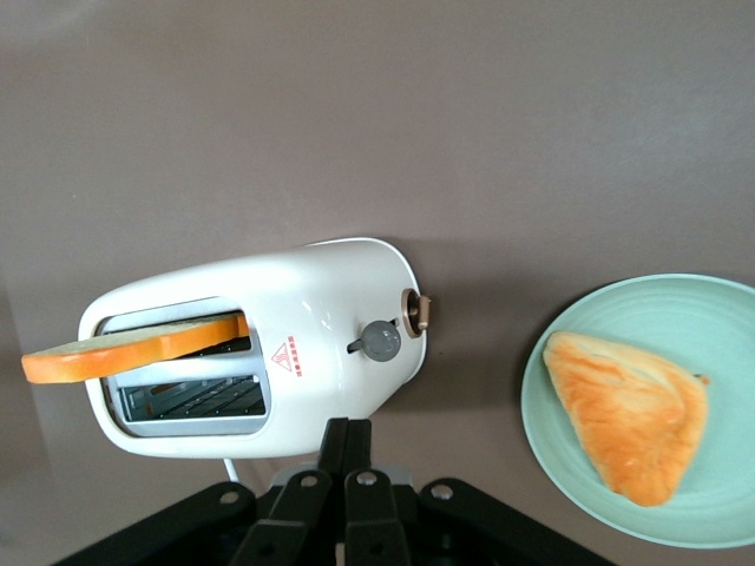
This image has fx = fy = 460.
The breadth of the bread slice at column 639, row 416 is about 10.8 cm.
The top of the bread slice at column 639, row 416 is 4.8 cm above the table.
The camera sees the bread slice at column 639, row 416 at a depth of 30.2 cm.
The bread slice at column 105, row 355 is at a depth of 24.5 cm.
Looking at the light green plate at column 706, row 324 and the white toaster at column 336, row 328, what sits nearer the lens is the white toaster.
